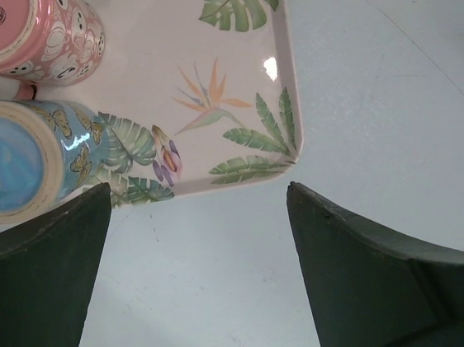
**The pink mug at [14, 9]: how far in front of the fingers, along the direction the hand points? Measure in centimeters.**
11.0 centimeters

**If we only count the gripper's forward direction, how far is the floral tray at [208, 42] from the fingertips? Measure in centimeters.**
19.9 centimeters

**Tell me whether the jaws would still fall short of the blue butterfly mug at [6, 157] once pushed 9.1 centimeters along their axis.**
no

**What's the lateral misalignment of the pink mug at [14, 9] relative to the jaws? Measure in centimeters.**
left by 11.3 centimeters

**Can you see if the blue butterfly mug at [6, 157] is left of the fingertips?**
yes

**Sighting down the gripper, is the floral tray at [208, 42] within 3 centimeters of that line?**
no

